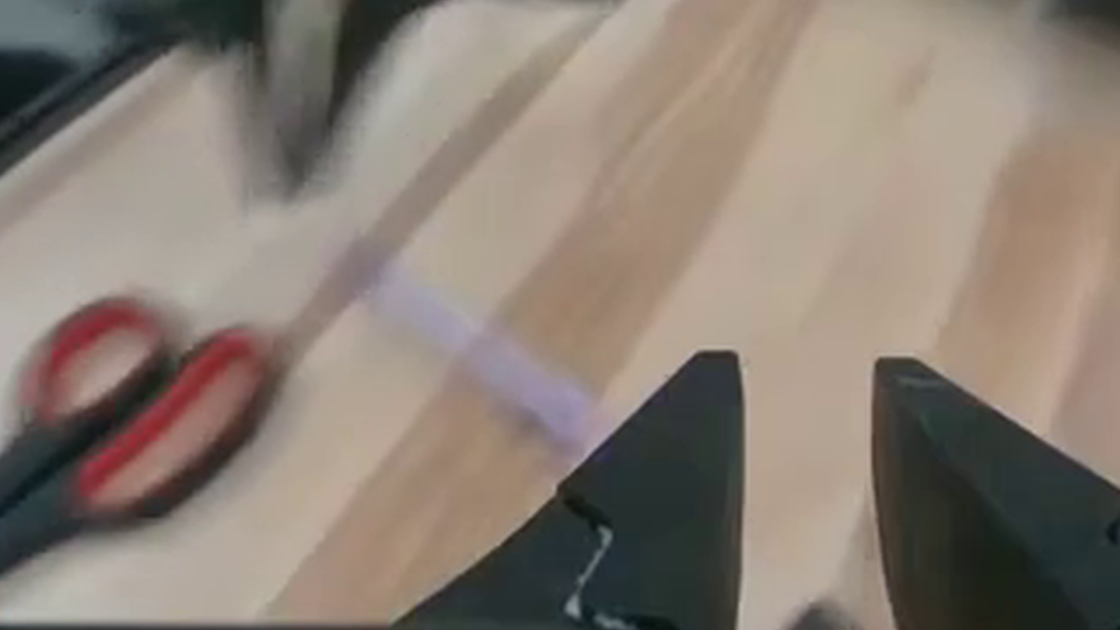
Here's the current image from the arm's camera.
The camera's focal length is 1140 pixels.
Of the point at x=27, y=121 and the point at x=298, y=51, the point at x=27, y=121 is lower.
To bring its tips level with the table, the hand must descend two hundred nine millimetres.
